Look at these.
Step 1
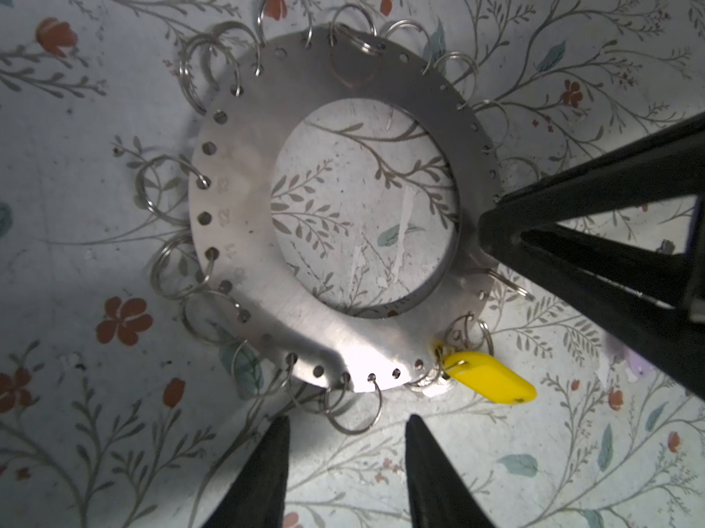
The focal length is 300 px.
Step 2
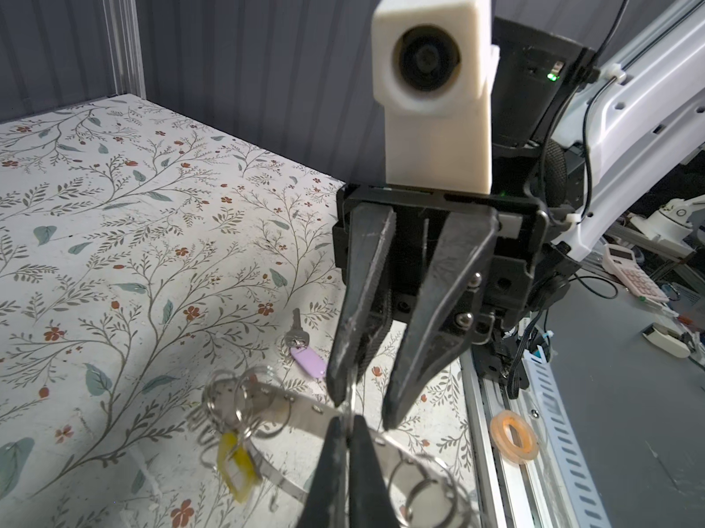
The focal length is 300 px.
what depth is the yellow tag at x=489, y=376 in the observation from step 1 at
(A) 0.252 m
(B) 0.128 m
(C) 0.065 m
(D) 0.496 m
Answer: B
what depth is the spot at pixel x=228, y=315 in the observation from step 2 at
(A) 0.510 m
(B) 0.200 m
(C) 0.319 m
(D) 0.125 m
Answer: C
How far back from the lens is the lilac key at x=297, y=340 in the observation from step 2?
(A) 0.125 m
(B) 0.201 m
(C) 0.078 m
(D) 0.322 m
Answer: D
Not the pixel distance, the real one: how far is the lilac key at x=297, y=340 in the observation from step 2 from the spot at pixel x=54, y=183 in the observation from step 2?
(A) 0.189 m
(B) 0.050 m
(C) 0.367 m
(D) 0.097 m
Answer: C
